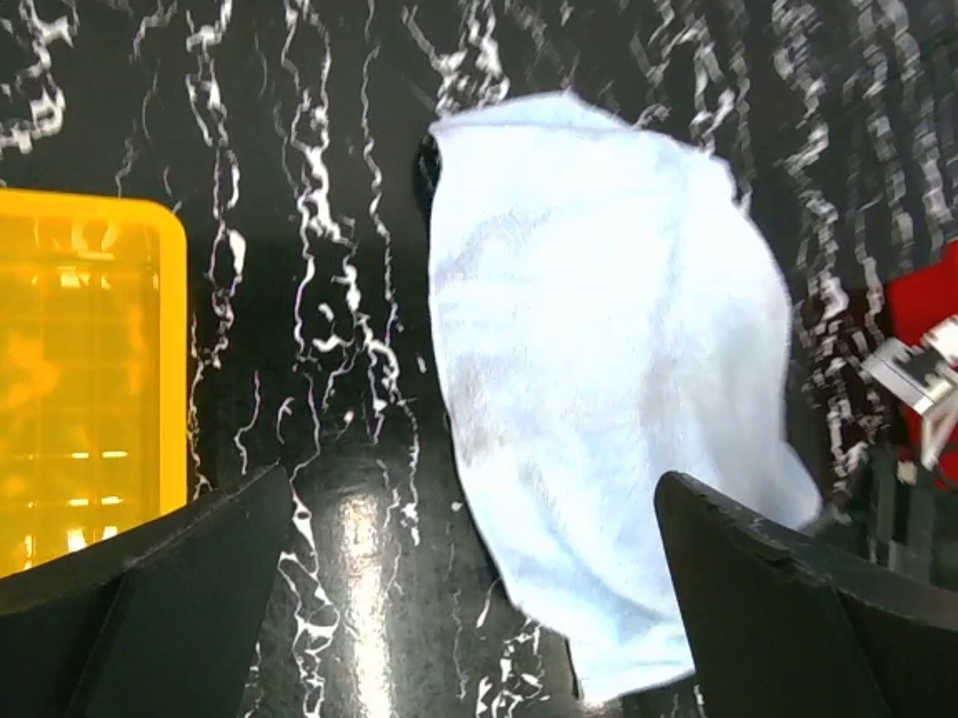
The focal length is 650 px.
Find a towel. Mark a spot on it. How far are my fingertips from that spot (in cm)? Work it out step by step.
Where the fingertips would meet: pixel (472, 490), depth ≈ 14.9 cm
Towel: pixel (608, 304), depth ≈ 48.0 cm
Forward = object depth - fingertip depth = 48.0 - 14.9 = 33.1 cm
Right of the fingertips ≈ 9.7 cm
Down from the fingertips ≈ -9.5 cm
Distance = √(forward² + right² + down²) = √(33.1² + 9.7² + (-9.5)²) = 35.8 cm
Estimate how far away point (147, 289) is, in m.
0.37
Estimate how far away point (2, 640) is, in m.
0.06
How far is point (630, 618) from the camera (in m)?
0.45
